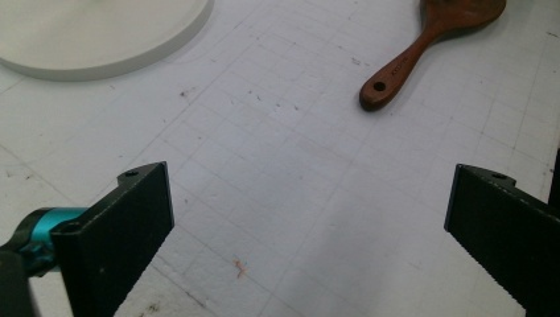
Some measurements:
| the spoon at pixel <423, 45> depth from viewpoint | 23.7 centimeters |
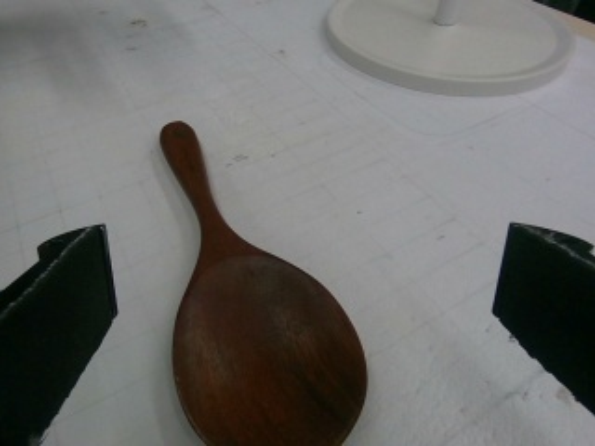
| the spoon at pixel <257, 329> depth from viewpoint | 16.4 centimeters |
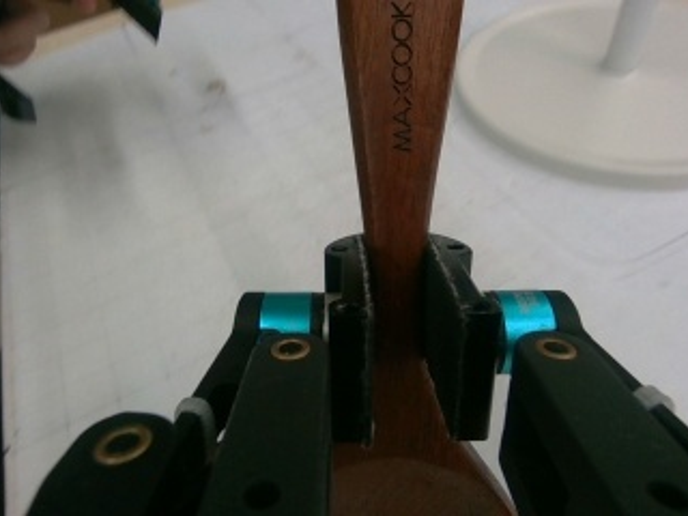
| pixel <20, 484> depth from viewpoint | 19.4 centimeters |
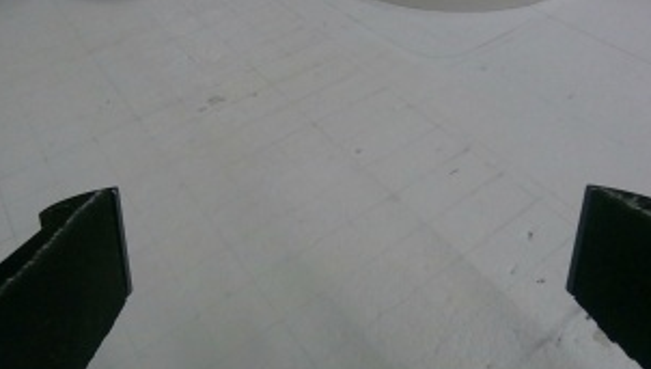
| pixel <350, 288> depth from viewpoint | 17.5 centimeters |
